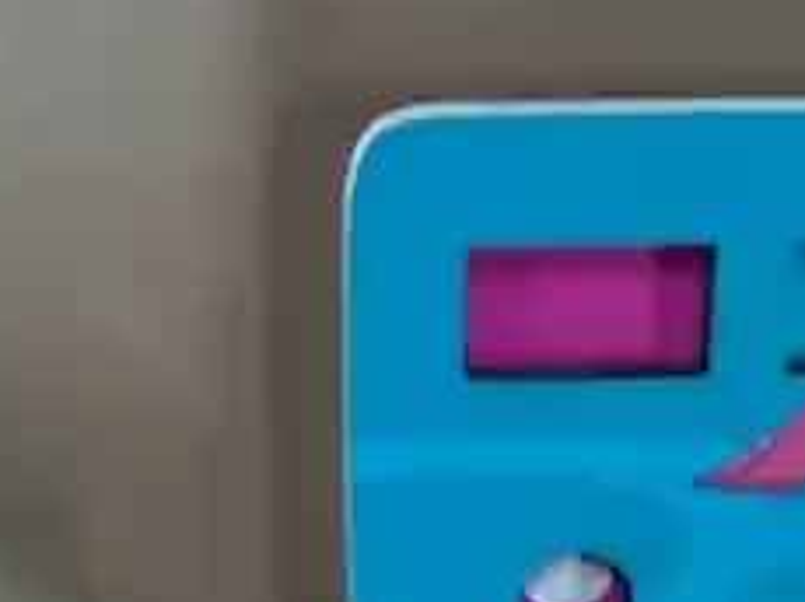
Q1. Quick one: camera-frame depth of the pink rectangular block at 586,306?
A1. approximately 139 millimetres

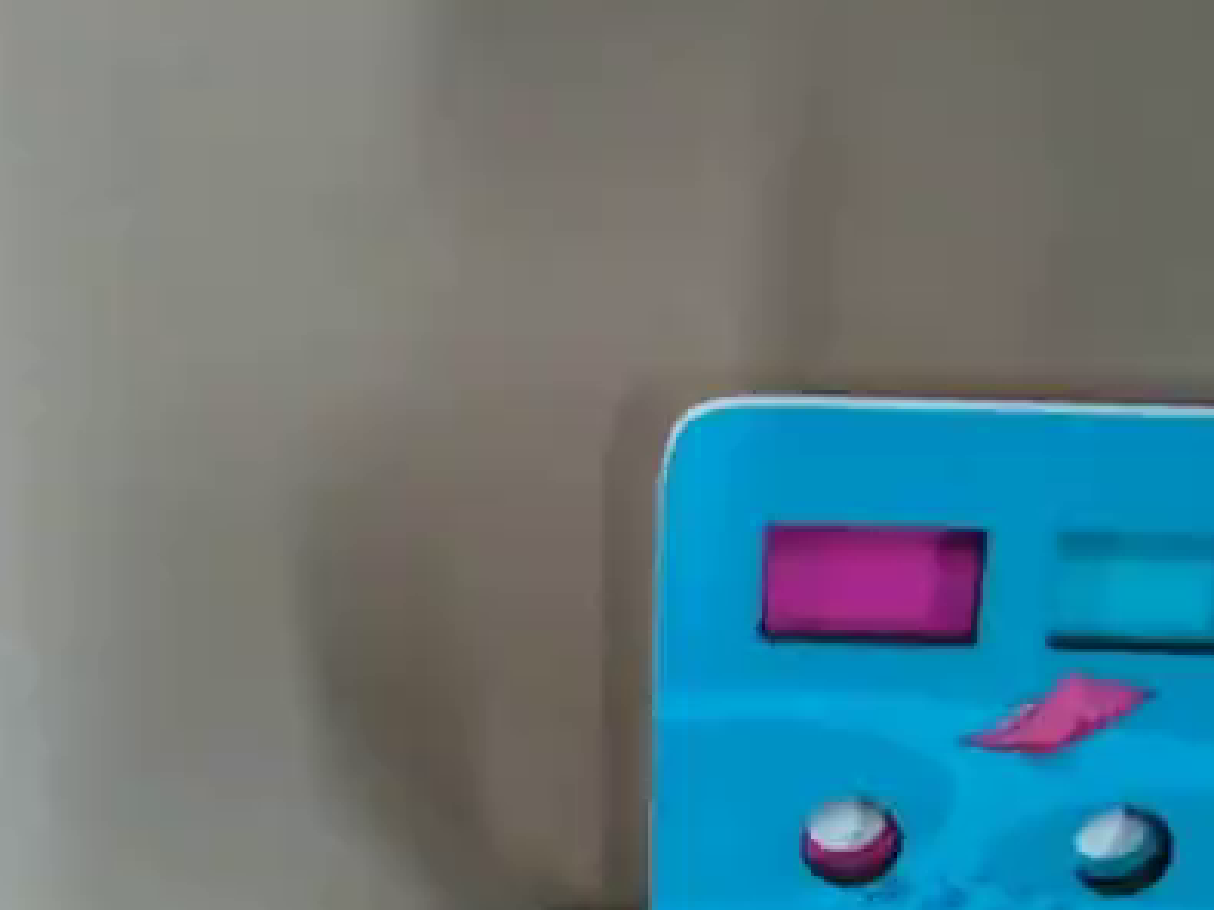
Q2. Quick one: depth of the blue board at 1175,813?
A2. approximately 138 millimetres

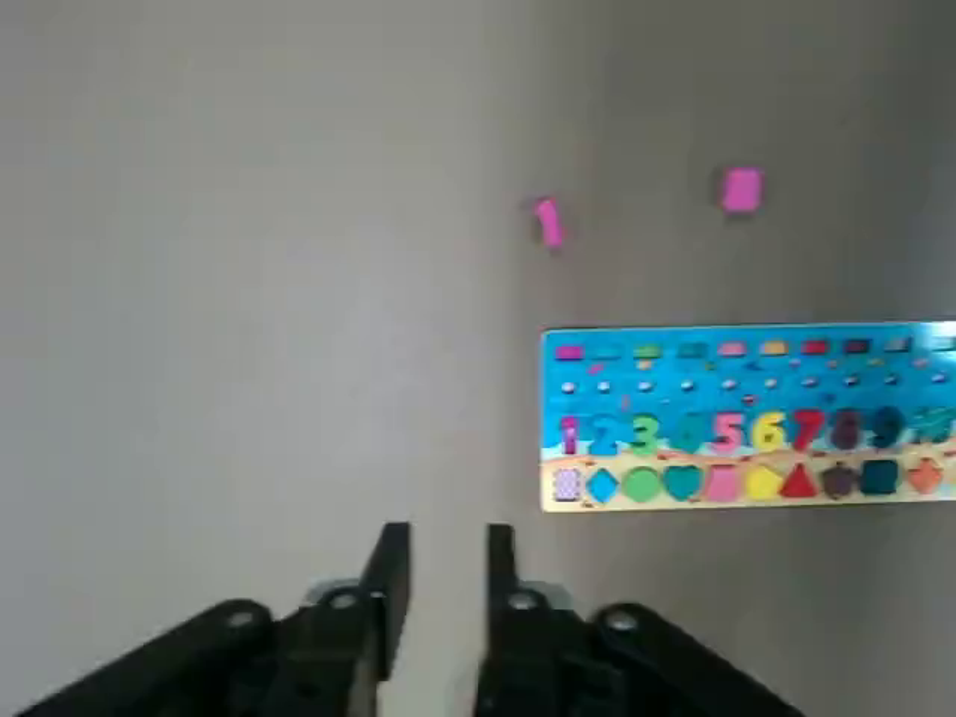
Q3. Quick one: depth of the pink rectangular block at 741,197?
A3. approximately 486 millimetres

